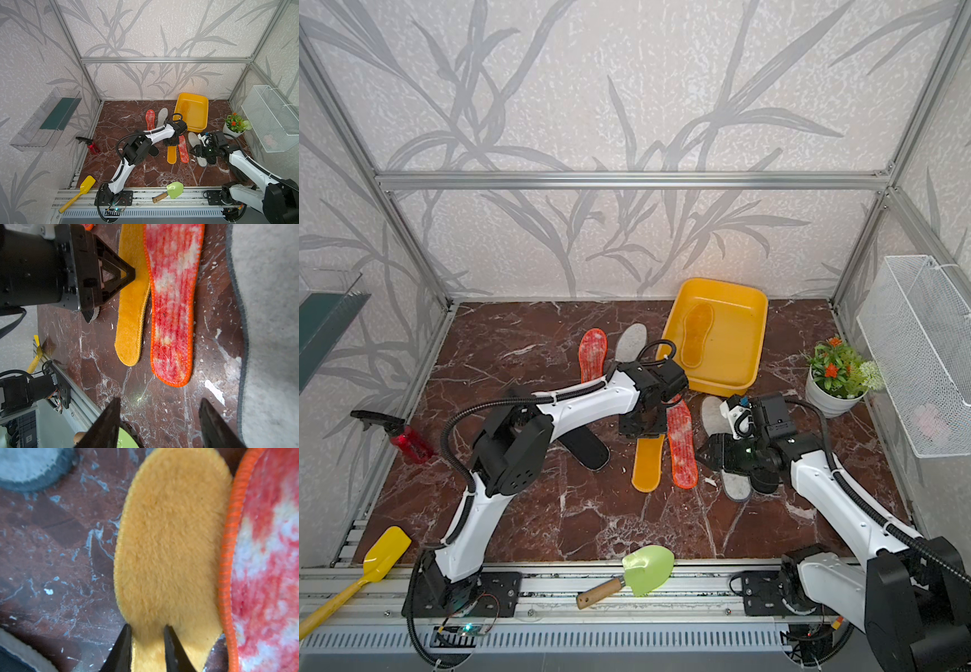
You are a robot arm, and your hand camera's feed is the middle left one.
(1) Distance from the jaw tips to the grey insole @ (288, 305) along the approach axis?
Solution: 3.8cm
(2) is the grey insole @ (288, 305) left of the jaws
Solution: No
